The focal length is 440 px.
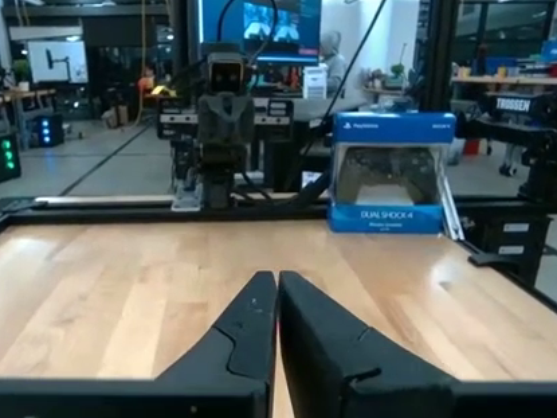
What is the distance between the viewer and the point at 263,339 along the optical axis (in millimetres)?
70

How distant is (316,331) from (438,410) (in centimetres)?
3.7

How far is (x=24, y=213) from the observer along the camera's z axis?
71.0 cm

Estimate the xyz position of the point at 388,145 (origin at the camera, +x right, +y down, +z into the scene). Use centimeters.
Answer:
(16.4, -9.5, 68.0)

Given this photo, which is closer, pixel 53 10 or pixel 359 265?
pixel 359 265

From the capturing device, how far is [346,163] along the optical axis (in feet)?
2.29

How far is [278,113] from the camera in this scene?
0.60 m

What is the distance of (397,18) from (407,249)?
5603mm

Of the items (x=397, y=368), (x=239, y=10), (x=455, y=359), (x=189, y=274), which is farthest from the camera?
(x=239, y=10)

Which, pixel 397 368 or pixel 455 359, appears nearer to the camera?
pixel 397 368

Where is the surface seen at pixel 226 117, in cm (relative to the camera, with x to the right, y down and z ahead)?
(-6.5, -11.1, 53.2)

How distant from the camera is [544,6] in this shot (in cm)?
519.7

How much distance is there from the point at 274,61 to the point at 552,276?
6.807 ft

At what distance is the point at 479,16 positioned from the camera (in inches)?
210.86

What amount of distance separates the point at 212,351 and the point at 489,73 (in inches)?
233.96

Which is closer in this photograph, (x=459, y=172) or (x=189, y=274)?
(x=189, y=274)

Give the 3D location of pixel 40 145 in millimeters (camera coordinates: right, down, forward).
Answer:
(-3204, -856, 5573)

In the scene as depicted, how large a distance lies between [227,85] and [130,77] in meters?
5.84

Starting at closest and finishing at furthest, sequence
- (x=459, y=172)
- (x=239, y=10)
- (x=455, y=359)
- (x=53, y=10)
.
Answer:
1. (x=455, y=359)
2. (x=239, y=10)
3. (x=459, y=172)
4. (x=53, y=10)

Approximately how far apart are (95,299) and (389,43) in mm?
5959

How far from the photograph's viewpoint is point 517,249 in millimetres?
831

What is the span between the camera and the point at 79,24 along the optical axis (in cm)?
546.0

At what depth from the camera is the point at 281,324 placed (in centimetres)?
9.1
